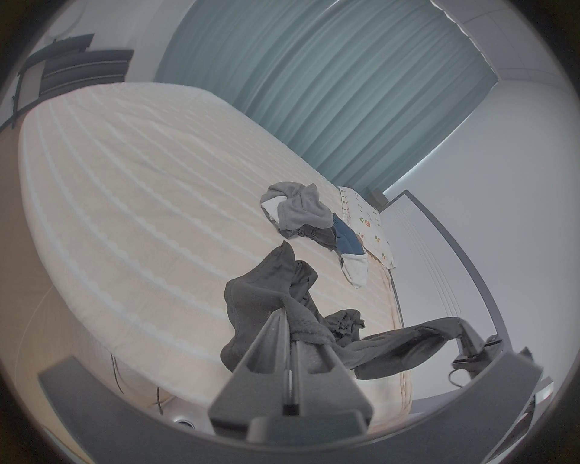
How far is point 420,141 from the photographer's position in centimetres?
113.9

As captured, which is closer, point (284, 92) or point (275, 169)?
point (275, 169)

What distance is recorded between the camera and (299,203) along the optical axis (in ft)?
1.627

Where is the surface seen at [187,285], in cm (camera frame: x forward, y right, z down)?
(24.1, -18.1, 9.5)

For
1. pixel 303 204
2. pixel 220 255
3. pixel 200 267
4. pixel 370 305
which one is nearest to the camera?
pixel 200 267

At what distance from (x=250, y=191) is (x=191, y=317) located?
412mm

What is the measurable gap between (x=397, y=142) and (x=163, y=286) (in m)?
1.900

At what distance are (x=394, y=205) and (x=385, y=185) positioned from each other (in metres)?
0.463

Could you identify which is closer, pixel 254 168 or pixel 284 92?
pixel 254 168

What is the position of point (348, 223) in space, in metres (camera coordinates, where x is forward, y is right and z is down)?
(0.853, 0.336, -0.047)

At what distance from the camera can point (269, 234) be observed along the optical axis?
45.2cm

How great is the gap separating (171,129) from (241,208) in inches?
17.28

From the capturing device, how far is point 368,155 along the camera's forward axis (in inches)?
54.35

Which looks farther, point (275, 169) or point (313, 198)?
point (275, 169)

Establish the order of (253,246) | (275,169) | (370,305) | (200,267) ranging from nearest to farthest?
(200,267) < (253,246) < (370,305) < (275,169)

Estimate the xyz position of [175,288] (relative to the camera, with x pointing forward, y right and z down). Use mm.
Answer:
(224, -195, 98)

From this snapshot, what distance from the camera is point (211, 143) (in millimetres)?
542

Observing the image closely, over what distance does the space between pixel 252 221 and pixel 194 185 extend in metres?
0.189

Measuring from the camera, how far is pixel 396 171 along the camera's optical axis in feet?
4.589

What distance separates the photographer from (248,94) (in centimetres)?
123.3

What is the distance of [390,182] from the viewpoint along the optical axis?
148.0 centimetres

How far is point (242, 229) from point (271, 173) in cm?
39.9

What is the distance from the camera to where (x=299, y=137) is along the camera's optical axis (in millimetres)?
1415
